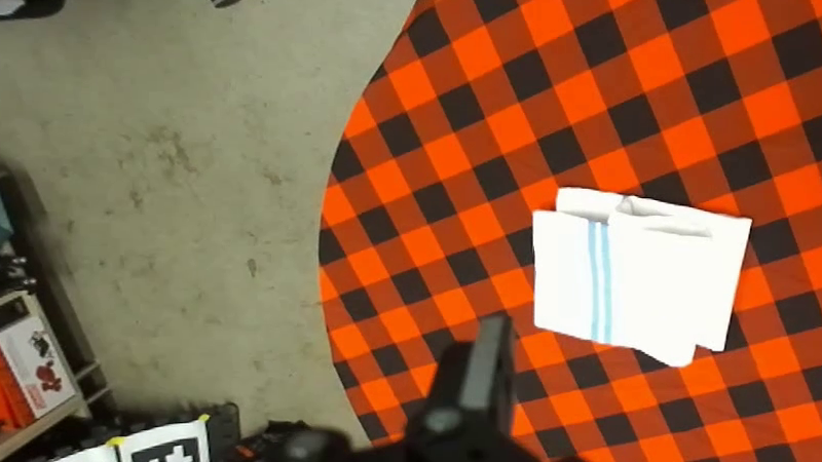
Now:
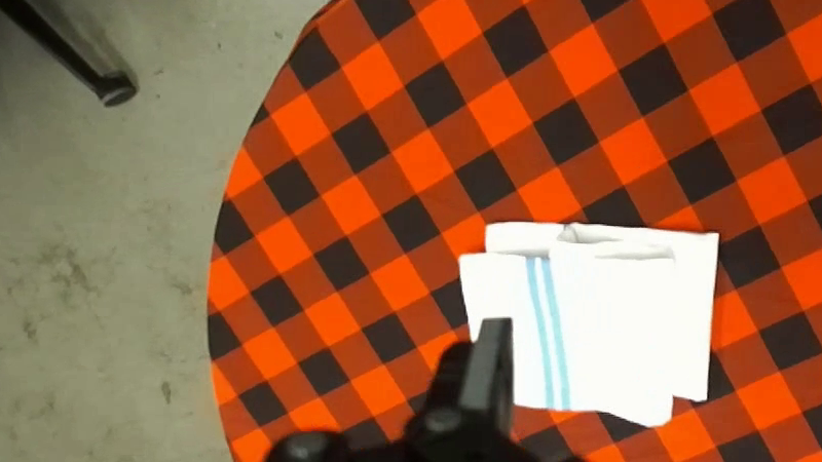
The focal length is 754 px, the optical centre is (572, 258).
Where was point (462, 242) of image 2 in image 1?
[537, 199]
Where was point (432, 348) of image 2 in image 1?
[501, 280]
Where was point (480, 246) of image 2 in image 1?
[551, 205]
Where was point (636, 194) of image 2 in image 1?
[687, 178]
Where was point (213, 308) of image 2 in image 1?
[325, 224]
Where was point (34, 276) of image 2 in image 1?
[143, 152]
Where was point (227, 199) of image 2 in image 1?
[345, 138]
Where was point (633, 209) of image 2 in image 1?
[683, 190]
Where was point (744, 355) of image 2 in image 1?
[759, 319]
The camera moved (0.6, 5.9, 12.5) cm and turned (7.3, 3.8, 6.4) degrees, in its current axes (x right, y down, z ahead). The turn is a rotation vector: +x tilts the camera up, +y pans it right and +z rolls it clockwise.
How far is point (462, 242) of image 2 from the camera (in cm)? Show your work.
In image 1: (537, 199)
Lens distortion: small
With the camera's turn undone = (537, 199) rotated by (-7.3, -3.8, -6.4) degrees = (486, 302)
Shift in y = 302 - 242 = 60 px
Pixels from centre = 302 - 258 = 44 px
Depth = (focal length · move down - pixels from centre · move ahead) / shift = (754 · 5.9 - 44 · 12.5) / 60 = (4448.6 - 550) / 60 = 3898.6 / 60 = 65.0 cm
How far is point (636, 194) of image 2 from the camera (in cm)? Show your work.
In image 1: (687, 178)
Lens distortion: small
With the camera's turn undone = (687, 178) rotated by (-7.3, -3.8, -6.4) degrees = (632, 265)
Shift in y = 265 - 194 = 71 px
Pixels from centre = 265 - 258 = 7 px
Depth = (focal length · move down - pixels from centre · move ahead) / shift = (754 · 5.9 - 7 · 12.5) / 71 = (4448.6 - 87.5) / 71 = 4361.1 / 71 = 61.4 cm
